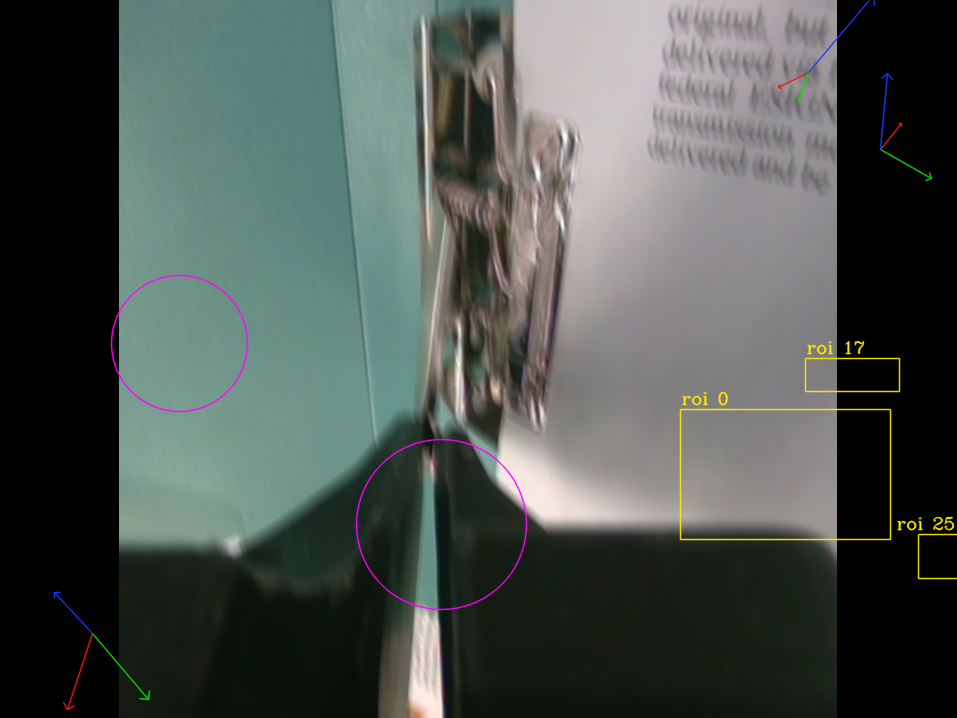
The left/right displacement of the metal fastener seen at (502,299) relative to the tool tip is 15 mm right.
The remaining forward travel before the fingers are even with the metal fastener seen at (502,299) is 7 mm.
